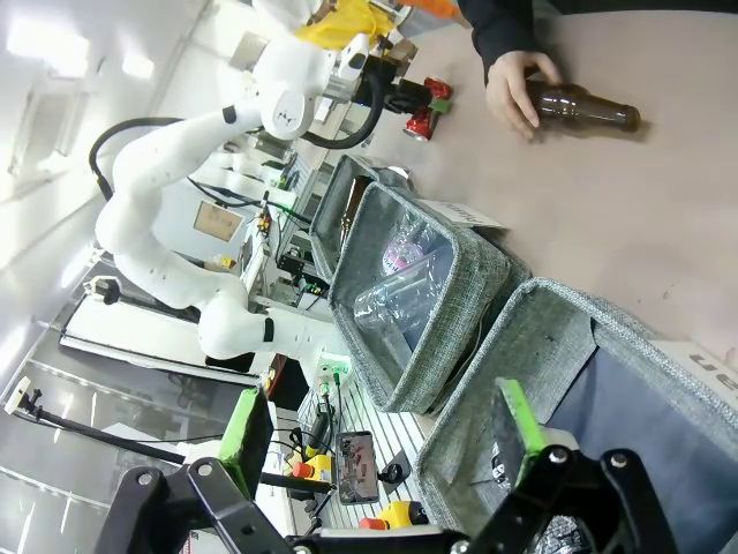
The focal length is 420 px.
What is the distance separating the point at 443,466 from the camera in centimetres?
36.9

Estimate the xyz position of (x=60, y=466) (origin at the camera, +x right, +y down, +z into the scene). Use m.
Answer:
(-2.232, 1.309, 2.226)

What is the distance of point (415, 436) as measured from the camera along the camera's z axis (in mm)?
746

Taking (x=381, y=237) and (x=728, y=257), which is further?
(x=381, y=237)

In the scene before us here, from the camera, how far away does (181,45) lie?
3769 mm

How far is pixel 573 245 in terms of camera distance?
38.8 centimetres

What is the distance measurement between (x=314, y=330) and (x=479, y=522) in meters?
0.732

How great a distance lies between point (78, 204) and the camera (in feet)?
10.486

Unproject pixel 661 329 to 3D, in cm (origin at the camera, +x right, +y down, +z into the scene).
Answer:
(23.2, 3.5, 27.6)

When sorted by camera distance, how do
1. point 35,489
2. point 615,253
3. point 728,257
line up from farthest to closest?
1. point 35,489
2. point 615,253
3. point 728,257

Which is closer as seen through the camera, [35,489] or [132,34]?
[35,489]

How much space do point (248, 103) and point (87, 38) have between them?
107.74 inches

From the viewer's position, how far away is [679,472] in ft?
0.704

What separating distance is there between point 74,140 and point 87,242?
4.383 ft

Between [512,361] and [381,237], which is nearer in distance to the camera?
[512,361]

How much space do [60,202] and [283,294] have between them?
2177mm

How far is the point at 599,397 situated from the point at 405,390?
0.682ft

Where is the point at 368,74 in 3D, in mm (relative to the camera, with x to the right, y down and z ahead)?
(-3, -362, 660)

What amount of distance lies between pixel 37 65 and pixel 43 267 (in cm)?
184.6

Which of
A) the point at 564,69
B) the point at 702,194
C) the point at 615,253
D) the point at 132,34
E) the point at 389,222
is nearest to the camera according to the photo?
the point at 702,194

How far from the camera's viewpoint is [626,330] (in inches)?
8.63

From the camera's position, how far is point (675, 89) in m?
0.302

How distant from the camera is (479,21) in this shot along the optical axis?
1.612 ft
